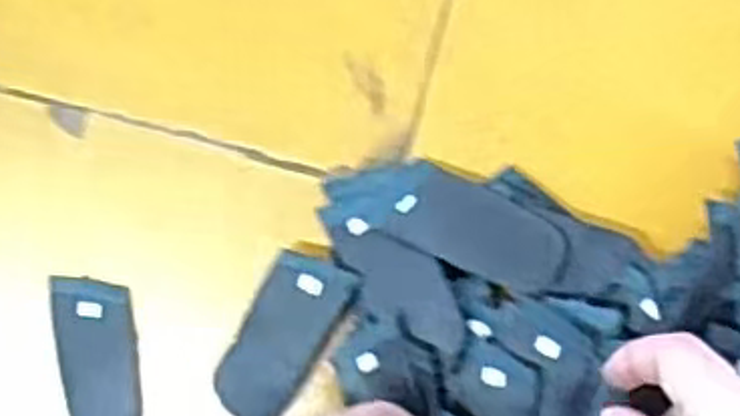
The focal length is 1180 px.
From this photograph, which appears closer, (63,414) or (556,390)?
(556,390)

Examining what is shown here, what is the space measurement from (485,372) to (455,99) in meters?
0.106

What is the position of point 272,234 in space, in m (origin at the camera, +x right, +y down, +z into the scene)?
(-0.038, 0.010, 0.469)

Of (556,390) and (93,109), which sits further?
(93,109)

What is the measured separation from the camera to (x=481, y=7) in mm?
456

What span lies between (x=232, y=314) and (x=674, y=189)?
0.592 ft

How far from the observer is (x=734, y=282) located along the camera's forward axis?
39.3cm

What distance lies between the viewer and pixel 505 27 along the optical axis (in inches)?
17.90

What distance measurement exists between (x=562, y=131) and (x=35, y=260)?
0.716ft

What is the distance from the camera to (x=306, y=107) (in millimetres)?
472

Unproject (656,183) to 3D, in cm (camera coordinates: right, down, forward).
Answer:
(11.0, -0.9, 44.2)

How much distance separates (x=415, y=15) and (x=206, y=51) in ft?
0.279

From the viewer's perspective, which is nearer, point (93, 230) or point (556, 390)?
point (556, 390)

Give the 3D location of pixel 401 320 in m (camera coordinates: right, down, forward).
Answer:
(0.012, 0.043, 0.446)

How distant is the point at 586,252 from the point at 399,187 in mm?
76

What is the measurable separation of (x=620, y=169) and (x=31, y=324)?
9.64 inches

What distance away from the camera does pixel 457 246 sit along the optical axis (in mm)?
449

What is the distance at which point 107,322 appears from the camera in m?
0.485

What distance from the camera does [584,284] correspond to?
44.1 cm

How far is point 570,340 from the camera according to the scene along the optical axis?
438 mm

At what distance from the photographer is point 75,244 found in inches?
19.14
